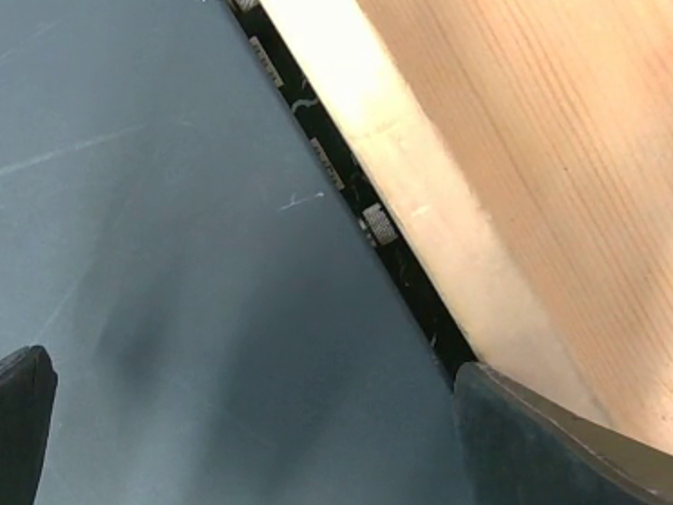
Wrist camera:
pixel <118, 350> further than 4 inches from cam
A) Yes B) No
A)
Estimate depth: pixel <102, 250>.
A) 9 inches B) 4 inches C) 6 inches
C)
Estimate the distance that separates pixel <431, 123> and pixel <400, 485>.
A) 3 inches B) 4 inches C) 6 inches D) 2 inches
A)
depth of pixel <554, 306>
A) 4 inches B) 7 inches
B)
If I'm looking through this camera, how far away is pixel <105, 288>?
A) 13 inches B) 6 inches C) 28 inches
B)
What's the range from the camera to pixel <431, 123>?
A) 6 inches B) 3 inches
A)
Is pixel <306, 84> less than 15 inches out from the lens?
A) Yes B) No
A)
